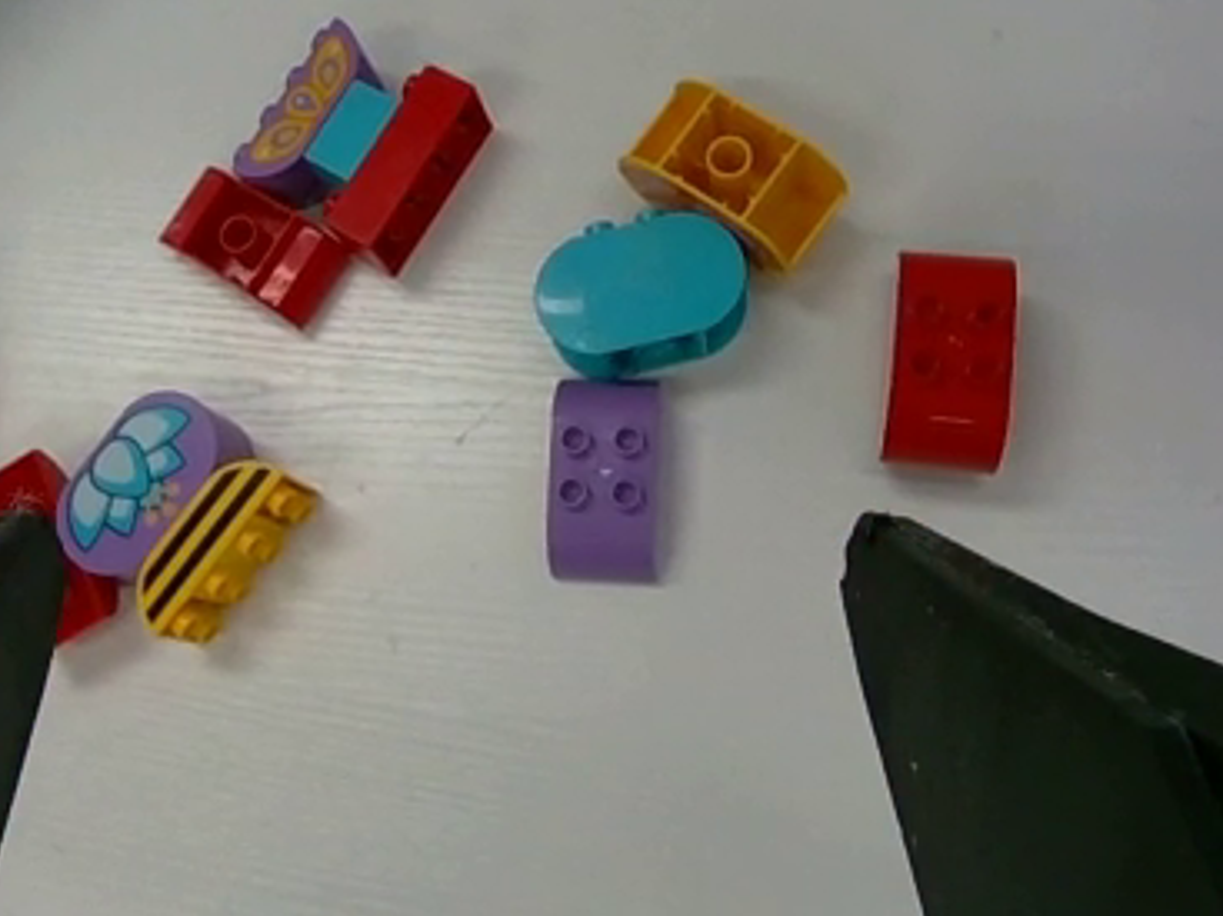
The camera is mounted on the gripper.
[INFO] required jaw opening for the purple brick at (608,428) (centimeters): 3.1
[INFO] the purple brick at (608,428) long side (centimeters): 5.8
[INFO] distance camera to the purple brick at (608,428) (centimeters): 39.3
